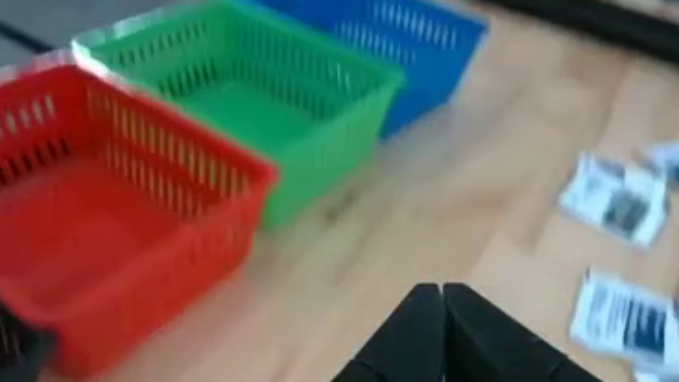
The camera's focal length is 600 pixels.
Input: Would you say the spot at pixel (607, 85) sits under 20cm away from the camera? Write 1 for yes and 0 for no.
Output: 0
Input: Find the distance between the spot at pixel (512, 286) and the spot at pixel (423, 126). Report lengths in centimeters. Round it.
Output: Estimated: 15cm.
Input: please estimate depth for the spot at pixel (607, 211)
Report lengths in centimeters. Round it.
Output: Roughly 35cm from the viewpoint.
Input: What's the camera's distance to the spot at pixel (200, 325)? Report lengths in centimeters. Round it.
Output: I'd estimate 26cm.
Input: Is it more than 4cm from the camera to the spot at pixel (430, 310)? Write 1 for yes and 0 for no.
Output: 1
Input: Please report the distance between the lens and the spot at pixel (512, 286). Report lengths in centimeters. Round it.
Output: It's roughly 29cm from the lens.
